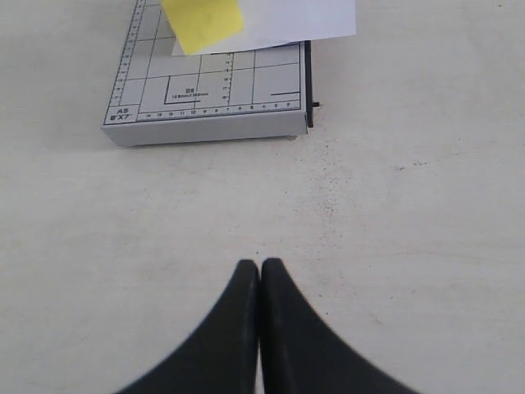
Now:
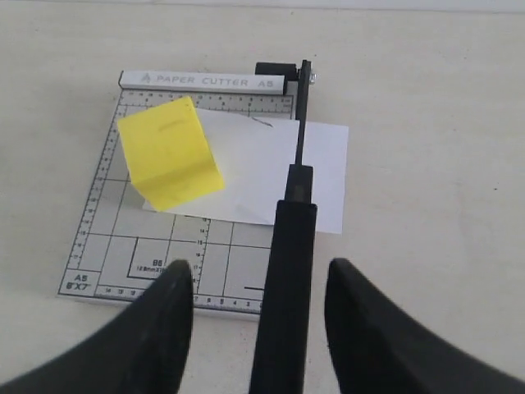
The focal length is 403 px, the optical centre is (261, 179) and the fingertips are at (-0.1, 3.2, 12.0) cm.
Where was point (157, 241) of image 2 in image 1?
[188, 76]
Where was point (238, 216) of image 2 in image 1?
[258, 45]
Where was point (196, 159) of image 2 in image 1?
out of view
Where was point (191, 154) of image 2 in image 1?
out of view
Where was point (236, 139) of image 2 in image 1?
out of view
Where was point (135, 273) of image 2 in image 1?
[171, 100]
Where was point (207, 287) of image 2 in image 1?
[236, 100]
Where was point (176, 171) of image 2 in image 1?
out of view
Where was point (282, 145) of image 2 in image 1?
out of view
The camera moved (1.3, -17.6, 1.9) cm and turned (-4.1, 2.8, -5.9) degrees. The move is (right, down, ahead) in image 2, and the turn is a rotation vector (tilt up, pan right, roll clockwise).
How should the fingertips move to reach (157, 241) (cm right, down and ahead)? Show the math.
Match in image 1: (188, 76)
Lens distortion: small
Corrected for the turn = (188, 76) rotated by (4.1, -2.8, 5.9) degrees = (179, 35)
Disparity in y = 35 − 241 = -206 px
Pixels from centre = 35 − 179 = -144 px
Depth = (focal length × move down − pixels from centre × move ahead) / disparity = (403 × (-17.6) − (-144) × 1.9) / (-206) = (-7092.8 − (-273.6)) / (-206) = -6819.2 / (-206) = 33.1 cm
Right of the camera = (x − centre x) × depth / focal length = (157 − 261) × 33.1 / 403 = -8.5 cm
Down from the camera = (y − centre y) × depth / focal length = (241 − 179) × 33.1 / 403 = 5.1 cm
From the fingertips = (right, down, depth) − fingertips = (-8.5, 5.1, 33.1) − (-0.1, 3.2, 12.0) = (-8.4, 1.9, 21.1) cm
Is that point where the fingertips would close? no
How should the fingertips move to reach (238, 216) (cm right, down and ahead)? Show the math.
Match in image 1: (258, 45)
Lens distortion: small
Corrected for the turn = (258, 45) rotated by (4.1, -2.8, 5.9) degrees = (254, 11)
Disparity in y = 11 − 216 = -205 px
Pixels from centre = 11 − 179 = -168 px
Depth = (focal length × move down − pixels from centre × move ahead) / disparity = (403 × (-17.6) − (-168) × 1.9) / (-205) = (-7092.8 − (-319.2)) / (-205) = -6773.6 / (-205) = 33.0 cm
Right of the camera = (x − centre x) × depth / focal length = (238 − 261) × 33.0 / 403 = -1.9 cm
Down from the camera = (y − centre y) × depth / focal length = (216 − 179) × 33.0 / 403 = 3.0 cm
From the fingertips = (right, down, depth) − fingertips = (-1.9, 3.0, 33.0) − (-0.1, 3.2, 12.0) = (-1.8, -0.2, 21.0) cm
Is that point where the fingertips would close? no
